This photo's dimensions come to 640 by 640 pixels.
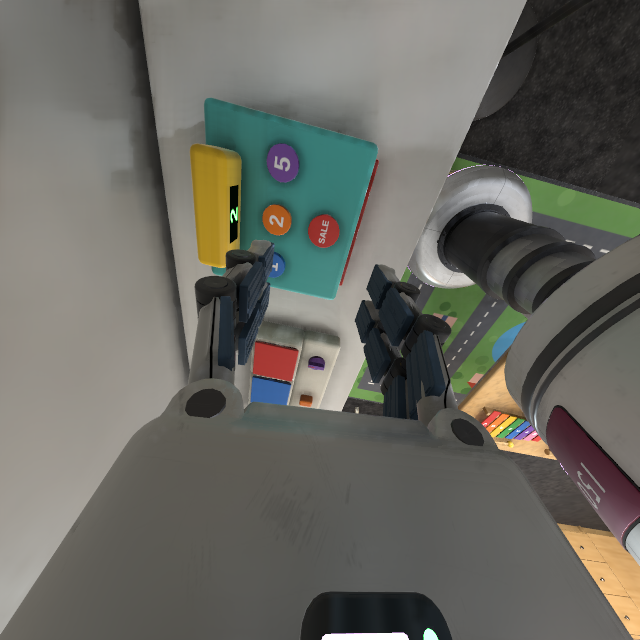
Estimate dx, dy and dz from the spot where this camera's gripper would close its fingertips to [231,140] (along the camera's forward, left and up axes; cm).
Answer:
(10.4, 9.6, 18.1)

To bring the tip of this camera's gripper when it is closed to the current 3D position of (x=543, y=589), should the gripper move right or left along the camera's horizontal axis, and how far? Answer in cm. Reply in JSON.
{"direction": "right", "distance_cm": 3.4}

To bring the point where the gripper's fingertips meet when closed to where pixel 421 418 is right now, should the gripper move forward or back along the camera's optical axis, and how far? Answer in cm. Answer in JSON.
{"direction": "back", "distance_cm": 7.7}

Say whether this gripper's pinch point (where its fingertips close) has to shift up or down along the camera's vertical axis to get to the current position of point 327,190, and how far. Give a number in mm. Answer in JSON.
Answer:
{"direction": "up", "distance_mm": 139}

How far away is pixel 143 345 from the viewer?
42.2 centimetres

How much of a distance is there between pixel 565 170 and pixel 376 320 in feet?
4.31

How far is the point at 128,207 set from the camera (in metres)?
0.33

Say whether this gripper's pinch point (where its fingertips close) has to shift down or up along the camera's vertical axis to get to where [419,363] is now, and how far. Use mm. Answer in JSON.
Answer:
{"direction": "down", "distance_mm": 31}

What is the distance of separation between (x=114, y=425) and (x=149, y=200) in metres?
0.38

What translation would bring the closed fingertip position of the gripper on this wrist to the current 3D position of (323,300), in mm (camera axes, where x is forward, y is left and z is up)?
(304, -7, 24)

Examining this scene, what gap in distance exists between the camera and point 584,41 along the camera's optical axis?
0.72m

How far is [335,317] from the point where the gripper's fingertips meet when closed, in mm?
326

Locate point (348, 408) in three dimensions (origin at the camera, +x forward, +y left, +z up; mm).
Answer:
(1786, -220, -682)

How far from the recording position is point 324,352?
0.47 m

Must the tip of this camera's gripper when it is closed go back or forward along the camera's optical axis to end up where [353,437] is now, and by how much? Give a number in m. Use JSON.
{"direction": "back", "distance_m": 0.099}

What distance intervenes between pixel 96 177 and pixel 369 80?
0.35m

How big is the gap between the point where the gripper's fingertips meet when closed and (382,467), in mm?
113

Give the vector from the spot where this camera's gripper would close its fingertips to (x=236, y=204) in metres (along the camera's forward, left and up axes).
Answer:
(0.118, 0.095, 0.119)

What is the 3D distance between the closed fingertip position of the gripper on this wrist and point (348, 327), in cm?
34.3

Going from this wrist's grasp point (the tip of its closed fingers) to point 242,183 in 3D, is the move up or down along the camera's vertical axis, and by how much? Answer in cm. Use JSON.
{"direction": "up", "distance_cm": 14.8}
